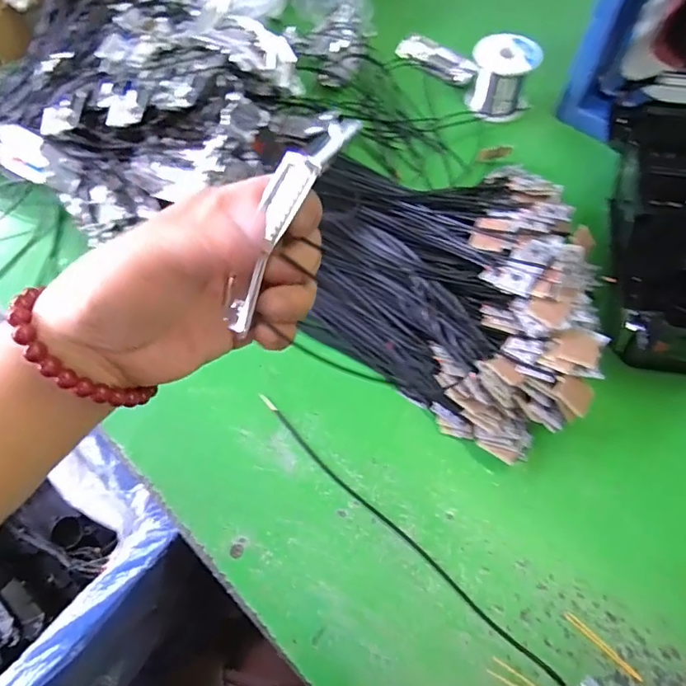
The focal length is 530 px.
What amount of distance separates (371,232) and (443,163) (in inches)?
5.34

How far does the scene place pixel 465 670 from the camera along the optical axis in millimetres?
338

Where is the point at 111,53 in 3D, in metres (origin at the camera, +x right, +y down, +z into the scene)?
(-0.188, -0.236, 0.435)

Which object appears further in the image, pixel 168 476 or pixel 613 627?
pixel 168 476

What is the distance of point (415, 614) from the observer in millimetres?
355

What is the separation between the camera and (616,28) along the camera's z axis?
501 mm

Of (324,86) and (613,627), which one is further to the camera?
(324,86)

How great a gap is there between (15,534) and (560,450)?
0.514 m

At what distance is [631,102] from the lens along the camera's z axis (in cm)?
51.3

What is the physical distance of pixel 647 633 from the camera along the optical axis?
1.128 ft

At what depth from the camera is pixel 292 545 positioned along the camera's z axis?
37.7 centimetres

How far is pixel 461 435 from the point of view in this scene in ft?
1.339

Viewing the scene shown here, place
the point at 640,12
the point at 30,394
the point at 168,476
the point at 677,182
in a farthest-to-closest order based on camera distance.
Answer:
the point at 677,182
the point at 640,12
the point at 168,476
the point at 30,394

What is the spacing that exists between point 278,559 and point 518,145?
1.512ft

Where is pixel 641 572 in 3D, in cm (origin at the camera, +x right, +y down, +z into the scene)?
(20.3, 15.7, 36.5)

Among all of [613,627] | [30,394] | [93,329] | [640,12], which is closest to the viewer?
[93,329]

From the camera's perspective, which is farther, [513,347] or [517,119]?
[517,119]

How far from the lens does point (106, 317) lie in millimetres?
193

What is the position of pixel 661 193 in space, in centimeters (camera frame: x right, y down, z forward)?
(35.4, -16.6, 59.4)

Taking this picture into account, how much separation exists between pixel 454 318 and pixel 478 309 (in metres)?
0.022

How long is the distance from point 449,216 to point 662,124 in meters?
0.230

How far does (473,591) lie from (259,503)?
0.528 ft

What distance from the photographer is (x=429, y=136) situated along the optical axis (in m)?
0.572
